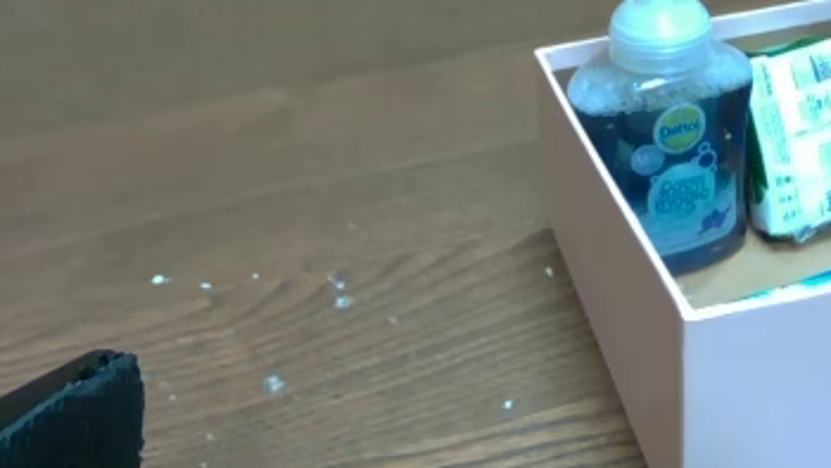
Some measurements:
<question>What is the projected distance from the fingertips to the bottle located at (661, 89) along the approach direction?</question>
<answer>0.219 m</answer>
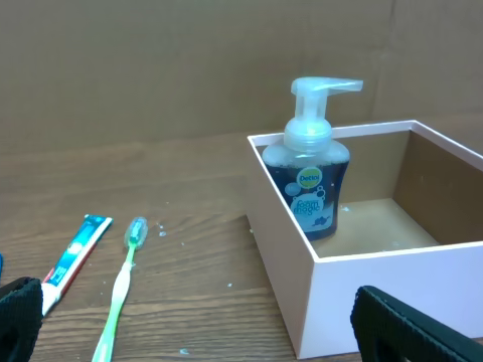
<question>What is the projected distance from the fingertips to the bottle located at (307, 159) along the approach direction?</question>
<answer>0.209 m</answer>
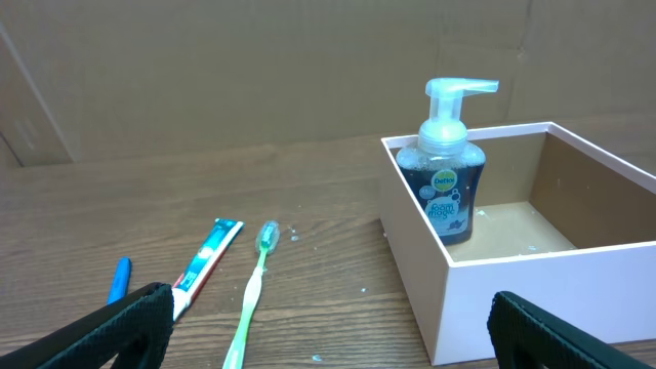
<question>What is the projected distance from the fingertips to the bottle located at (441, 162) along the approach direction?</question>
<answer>0.209 m</answer>
